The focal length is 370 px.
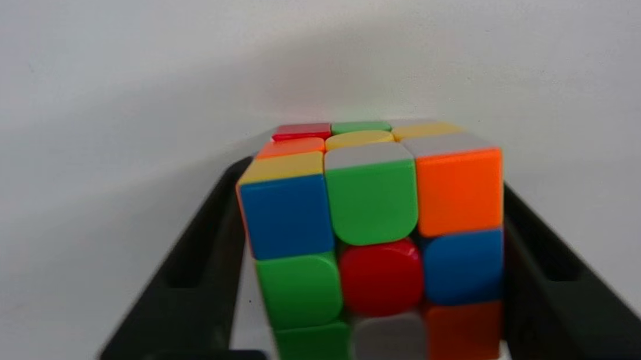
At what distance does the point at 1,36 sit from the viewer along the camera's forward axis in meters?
0.126

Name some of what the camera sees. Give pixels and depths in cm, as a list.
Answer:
- cube [375, 250]: 8.0 cm

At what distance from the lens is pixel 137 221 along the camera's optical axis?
0.143 meters

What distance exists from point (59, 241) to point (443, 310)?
0.143 metres

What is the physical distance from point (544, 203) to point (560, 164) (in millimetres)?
16

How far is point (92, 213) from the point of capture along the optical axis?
0.143 m

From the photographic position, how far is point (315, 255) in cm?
8.0

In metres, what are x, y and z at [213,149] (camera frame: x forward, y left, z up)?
(0.135, 0.038, 0.011)

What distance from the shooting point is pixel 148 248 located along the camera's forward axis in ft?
0.480

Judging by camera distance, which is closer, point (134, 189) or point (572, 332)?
point (572, 332)

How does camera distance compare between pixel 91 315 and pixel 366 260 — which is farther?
pixel 91 315

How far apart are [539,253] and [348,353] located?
5.2cm

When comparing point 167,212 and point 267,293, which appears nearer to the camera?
point 267,293

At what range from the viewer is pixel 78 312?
15.5 centimetres

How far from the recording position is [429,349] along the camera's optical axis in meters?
0.087

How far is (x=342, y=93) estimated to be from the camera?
129mm

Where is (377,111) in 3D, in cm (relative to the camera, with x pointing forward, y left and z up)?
(13.1, -2.0, 2.4)

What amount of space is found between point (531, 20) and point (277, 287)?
0.118 meters
